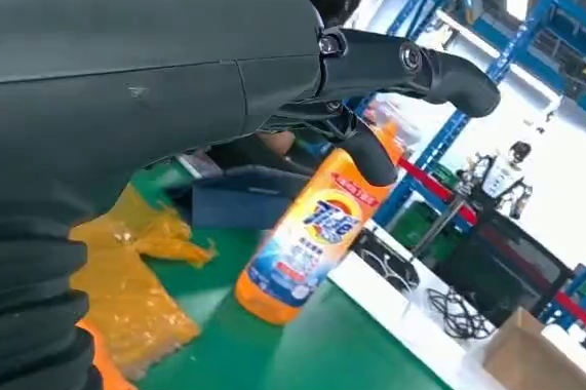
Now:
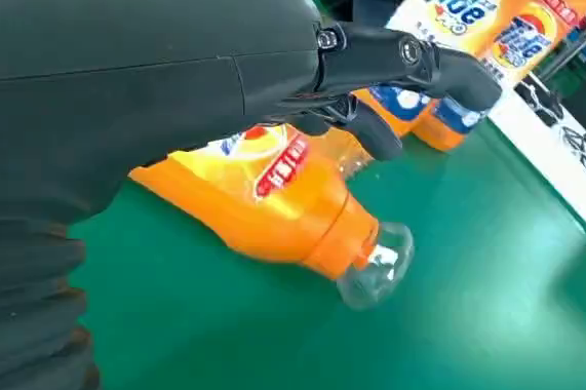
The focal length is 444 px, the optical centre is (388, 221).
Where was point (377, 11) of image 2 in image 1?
[224, 201]
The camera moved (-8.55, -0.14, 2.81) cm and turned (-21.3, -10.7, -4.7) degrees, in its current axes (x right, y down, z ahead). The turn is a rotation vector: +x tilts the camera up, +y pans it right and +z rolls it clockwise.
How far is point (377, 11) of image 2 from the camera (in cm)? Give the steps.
Match in image 1: (224, 201)
Lens distortion: small
Corrected for the turn = (224, 201) rotated by (21.3, 10.7, 4.7) degrees = (312, 19)
Disparity in x = 312 - 377 = -65 px
Pixels from centre = 312 - 388 = -76 px
Depth = (focal length * move right - pixels from centre * move ahead) / disparity = (444 * (-8.55) - (-76) * 2.81) / (-65) = (-3796.2 - (-213.56)) / (-65) = -3582.64 / (-65) = 55.1 cm
